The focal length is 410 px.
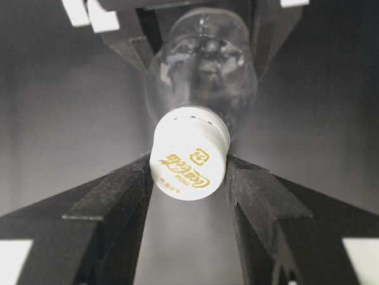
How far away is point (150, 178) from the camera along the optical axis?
0.524ft

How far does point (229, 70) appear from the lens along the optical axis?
0.713 ft

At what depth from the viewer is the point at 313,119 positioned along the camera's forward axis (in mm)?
369

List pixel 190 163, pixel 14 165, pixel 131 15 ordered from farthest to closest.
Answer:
1. pixel 14 165
2. pixel 131 15
3. pixel 190 163

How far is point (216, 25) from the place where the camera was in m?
0.26

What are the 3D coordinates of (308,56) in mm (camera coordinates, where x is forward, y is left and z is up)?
(347, -99, 71)

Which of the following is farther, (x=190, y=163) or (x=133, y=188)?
(x=190, y=163)

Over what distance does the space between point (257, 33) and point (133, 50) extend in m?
0.08

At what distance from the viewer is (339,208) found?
0.308ft

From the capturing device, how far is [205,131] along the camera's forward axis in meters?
0.16

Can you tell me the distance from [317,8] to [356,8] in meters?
0.03

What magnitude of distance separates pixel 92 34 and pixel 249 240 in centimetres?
28.2

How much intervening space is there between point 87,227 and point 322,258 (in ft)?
0.15

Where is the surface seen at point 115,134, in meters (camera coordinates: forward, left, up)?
(0.397, 0.071, 0.007)

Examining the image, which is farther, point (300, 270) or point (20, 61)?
point (20, 61)

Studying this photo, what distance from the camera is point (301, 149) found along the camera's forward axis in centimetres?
38.2

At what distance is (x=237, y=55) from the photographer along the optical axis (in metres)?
0.22
